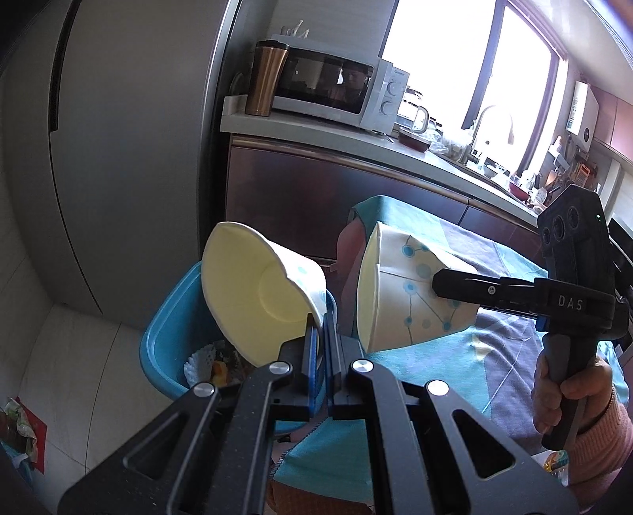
3D distance between the spot at pixel (408, 297) and the spot at pixel (406, 278) - 13 millimeters
paper cup position in the image - (253, 301)
pixel of the blue bin - (165, 337)
foreground pick, the spot at pixel (494, 133) vs the copper tumbler - the copper tumbler
lens-to-spot at pixel (203, 107) distance - 372 millimeters
